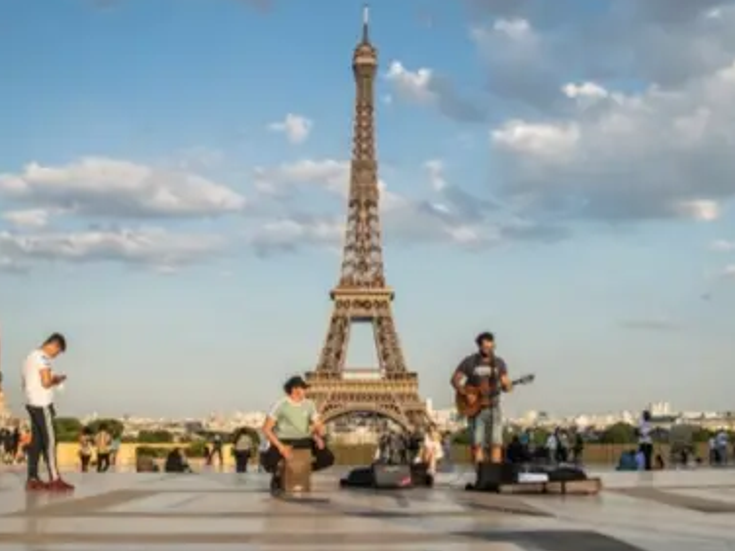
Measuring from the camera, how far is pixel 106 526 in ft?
28.9

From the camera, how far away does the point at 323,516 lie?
387 inches

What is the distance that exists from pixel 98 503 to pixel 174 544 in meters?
4.58

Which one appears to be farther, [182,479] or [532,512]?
[182,479]

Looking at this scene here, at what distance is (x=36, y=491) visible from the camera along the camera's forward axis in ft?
45.5

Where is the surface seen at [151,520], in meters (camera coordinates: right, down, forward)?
(-1.76, 2.00, 9.44)

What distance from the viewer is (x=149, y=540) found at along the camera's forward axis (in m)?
7.68

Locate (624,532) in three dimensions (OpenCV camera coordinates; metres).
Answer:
(1.82, 1.82, 8.07)

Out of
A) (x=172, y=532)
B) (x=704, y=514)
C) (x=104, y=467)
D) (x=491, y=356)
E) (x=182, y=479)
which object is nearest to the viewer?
(x=172, y=532)

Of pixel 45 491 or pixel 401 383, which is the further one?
pixel 401 383

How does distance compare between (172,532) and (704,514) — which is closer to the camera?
(172,532)

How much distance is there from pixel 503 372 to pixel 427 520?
4.29 m

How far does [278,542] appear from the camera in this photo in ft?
24.7

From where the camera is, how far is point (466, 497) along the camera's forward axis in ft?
40.9

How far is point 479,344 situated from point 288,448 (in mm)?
2586

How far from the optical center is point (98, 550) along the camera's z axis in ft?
23.0

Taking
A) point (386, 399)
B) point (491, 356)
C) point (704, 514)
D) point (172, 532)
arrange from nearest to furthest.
point (172, 532) → point (704, 514) → point (491, 356) → point (386, 399)

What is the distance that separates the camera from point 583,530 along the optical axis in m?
8.20

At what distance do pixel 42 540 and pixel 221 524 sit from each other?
1.73 meters

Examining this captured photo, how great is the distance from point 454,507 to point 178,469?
16.8 m

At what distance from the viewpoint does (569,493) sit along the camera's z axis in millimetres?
13089

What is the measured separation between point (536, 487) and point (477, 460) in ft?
3.15

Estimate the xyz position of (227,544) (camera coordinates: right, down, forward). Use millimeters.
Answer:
(-894, 1721, 7397)
